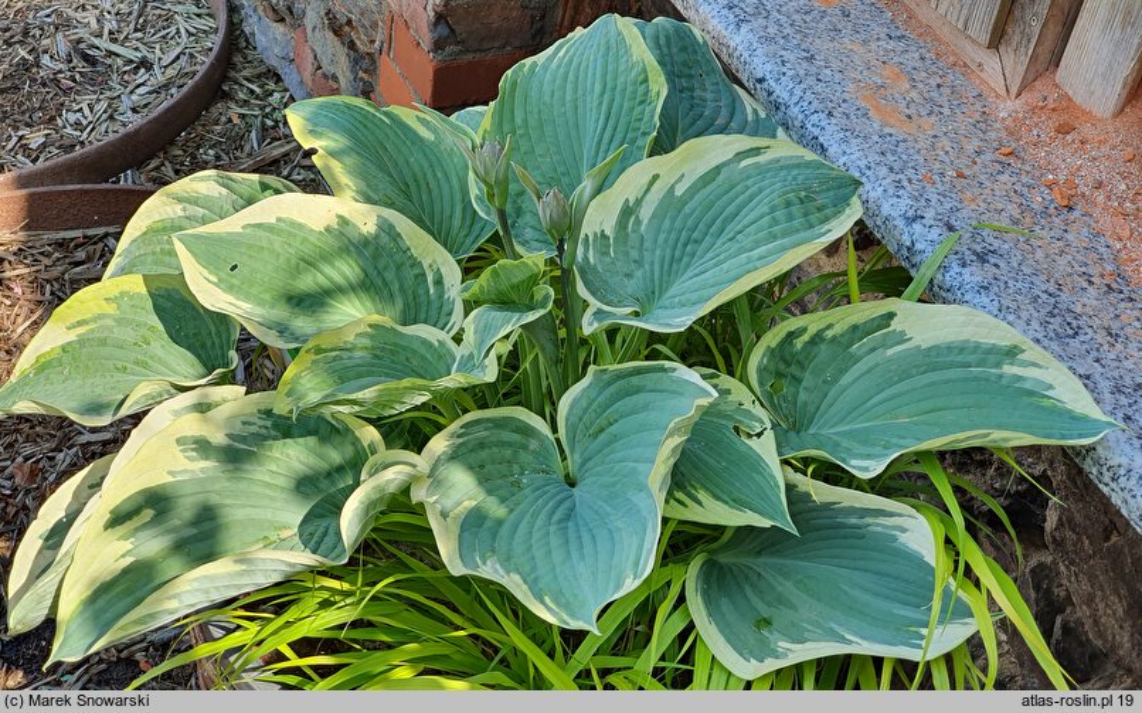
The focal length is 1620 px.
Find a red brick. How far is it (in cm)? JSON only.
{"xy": [469, 80], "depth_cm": 161.7}
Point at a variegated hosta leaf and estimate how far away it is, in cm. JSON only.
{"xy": [914, 384], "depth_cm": 109.5}
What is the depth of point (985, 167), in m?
1.25
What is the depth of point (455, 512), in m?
1.04
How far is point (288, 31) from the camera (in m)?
2.00
